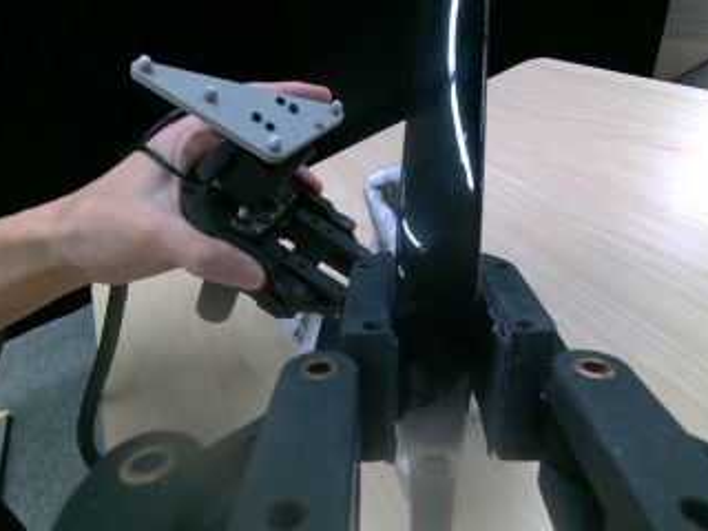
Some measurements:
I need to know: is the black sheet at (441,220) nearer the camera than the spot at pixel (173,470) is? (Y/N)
N
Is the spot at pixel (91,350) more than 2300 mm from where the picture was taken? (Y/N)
N
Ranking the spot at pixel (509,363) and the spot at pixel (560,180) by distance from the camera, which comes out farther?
The spot at pixel (560,180)
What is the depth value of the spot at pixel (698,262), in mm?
295 mm
